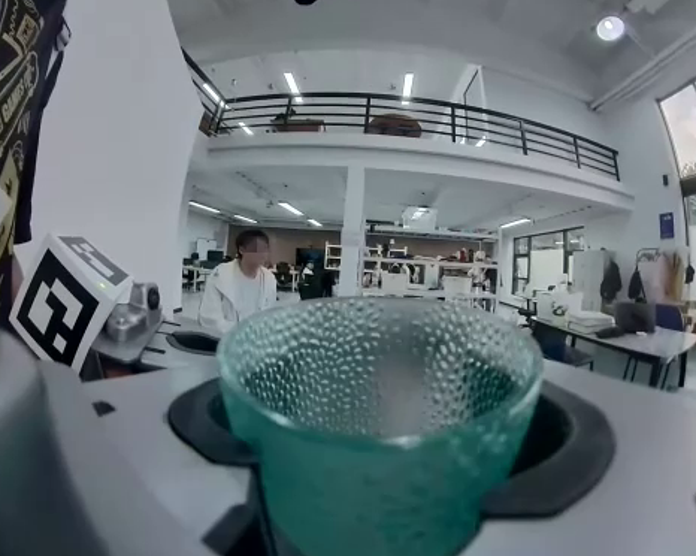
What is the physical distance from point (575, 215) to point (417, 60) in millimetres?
5245

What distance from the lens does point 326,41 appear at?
2.755 meters

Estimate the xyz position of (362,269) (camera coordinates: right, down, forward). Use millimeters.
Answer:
(185, -105, 2977)

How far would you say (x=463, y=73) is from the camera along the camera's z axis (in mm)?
3437

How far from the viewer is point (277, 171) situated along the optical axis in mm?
3214

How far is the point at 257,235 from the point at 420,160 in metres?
2.332

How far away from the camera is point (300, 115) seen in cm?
306.7

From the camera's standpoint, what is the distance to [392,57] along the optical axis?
11.807ft

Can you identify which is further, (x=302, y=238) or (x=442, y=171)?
(x=302, y=238)

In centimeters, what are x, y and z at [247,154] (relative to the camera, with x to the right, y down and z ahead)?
(-156.2, -178.8, 298.9)

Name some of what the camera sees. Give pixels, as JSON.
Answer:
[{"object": "cup", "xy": [381, 441]}]

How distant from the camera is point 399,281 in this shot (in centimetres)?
287.1

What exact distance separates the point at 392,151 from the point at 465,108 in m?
1.523

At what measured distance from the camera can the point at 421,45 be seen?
2538mm

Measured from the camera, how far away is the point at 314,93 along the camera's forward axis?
2.935 metres

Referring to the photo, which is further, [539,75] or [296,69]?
[296,69]

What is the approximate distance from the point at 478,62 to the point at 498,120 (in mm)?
1236
